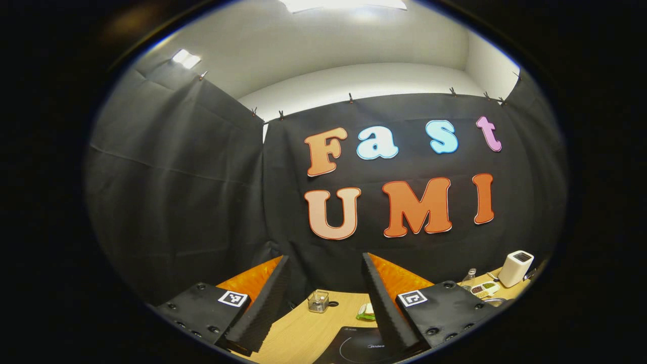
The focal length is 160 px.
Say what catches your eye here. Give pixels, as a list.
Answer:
- cooktop (359, 346)

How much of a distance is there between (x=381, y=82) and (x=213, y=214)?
207.9 cm

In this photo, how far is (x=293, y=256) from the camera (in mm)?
772

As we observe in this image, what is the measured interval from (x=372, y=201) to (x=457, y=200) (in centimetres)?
38.5

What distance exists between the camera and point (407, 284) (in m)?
0.075

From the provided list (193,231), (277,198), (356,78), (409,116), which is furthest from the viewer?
(356,78)

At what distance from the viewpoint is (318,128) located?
2.686 feet

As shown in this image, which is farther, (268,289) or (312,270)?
(312,270)

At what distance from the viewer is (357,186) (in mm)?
680

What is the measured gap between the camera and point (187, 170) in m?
0.466

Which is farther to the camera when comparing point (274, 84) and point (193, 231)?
point (274, 84)

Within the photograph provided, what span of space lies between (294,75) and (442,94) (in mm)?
2087

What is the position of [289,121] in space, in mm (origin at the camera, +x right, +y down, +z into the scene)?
(-215, -445, 921)

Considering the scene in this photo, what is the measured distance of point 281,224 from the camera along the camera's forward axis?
81.0 cm

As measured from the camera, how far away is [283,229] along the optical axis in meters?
0.806

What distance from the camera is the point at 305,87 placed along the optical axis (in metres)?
1.764

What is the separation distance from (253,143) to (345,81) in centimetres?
151.7

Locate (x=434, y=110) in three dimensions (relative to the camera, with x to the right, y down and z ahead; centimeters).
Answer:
(56.3, -42.0, 58.5)
